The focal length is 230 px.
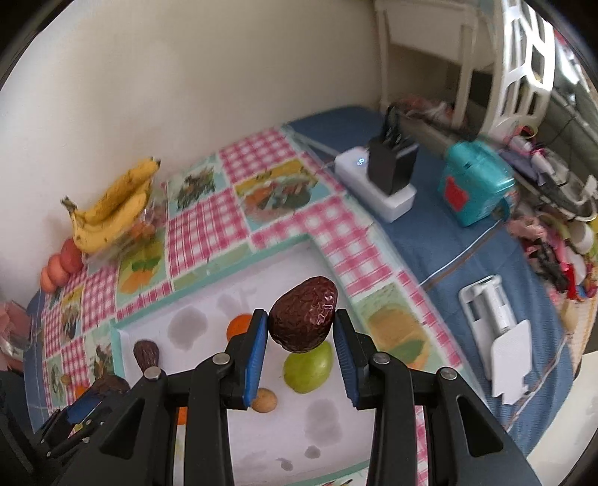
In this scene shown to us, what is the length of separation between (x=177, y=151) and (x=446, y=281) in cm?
48.8

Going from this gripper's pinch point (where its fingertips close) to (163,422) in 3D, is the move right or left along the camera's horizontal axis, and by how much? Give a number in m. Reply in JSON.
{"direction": "left", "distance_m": 0.041}

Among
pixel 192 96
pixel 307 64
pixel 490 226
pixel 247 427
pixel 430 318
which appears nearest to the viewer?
pixel 247 427

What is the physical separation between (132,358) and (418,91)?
783 millimetres

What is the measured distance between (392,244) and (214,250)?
0.707ft

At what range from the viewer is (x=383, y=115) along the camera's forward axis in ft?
1.295

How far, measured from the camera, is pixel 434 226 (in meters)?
0.249

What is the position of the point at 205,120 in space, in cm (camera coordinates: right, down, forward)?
(-17.4, -25.5, 35.0)

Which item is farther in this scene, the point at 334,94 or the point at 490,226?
the point at 334,94

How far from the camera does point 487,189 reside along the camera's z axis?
0.586 ft

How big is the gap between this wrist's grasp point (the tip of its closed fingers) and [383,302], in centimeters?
12.7

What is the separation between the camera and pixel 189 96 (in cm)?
30.0

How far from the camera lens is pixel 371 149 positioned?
219 mm

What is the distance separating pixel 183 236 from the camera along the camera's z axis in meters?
0.305

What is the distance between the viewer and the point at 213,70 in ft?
0.918

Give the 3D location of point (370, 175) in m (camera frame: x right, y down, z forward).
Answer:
(0.086, -0.097, 0.252)

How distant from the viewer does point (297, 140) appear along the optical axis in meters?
0.372

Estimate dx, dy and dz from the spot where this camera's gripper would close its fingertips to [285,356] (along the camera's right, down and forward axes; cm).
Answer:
(-1.3, 6.0, 8.0)

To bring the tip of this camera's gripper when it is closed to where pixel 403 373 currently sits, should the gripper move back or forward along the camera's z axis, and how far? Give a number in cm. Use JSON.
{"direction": "back", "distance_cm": 6.5}

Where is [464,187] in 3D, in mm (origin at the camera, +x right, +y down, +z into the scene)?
(196, -82, 209)

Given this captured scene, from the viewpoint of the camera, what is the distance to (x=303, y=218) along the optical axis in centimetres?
27.5

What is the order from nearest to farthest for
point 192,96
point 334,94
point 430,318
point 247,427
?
1. point 247,427
2. point 430,318
3. point 192,96
4. point 334,94

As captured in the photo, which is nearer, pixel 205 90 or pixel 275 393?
pixel 275 393

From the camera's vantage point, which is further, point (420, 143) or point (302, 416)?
point (420, 143)

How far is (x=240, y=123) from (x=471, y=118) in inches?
17.43

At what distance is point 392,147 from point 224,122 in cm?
32.6

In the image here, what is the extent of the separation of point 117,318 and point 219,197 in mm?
254
